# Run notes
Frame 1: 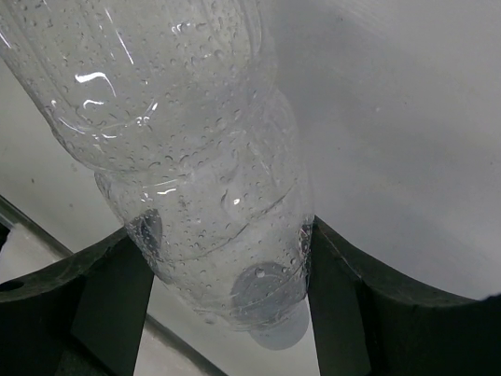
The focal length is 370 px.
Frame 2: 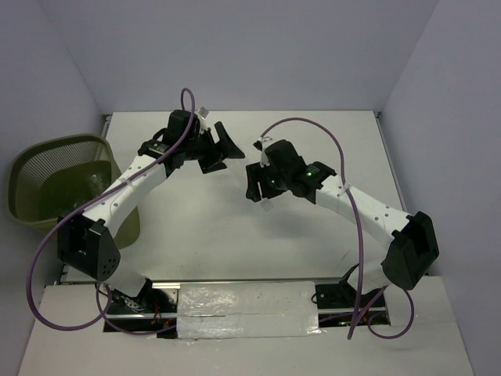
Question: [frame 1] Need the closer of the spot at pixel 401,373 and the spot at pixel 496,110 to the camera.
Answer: spot at pixel 401,373

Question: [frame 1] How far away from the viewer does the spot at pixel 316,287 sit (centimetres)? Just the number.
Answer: 13

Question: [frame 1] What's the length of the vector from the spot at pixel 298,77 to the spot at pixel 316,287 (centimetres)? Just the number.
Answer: 20

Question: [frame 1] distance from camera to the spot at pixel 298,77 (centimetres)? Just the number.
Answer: 28

